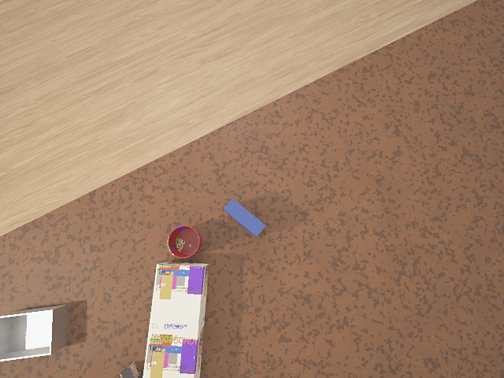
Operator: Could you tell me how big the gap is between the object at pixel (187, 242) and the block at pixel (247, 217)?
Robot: 5.7 cm
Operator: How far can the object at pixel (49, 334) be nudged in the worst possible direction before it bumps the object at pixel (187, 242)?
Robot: 20.0 cm
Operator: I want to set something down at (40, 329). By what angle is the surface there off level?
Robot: 0 degrees
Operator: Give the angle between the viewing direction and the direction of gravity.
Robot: 12 degrees
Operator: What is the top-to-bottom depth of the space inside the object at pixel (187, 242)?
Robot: 3.3 cm
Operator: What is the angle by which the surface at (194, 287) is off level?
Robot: 0 degrees
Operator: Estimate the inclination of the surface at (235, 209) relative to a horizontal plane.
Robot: 0 degrees
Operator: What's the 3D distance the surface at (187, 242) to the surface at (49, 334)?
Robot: 26.5 cm
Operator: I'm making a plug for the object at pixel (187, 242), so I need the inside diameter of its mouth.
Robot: 5.0 cm
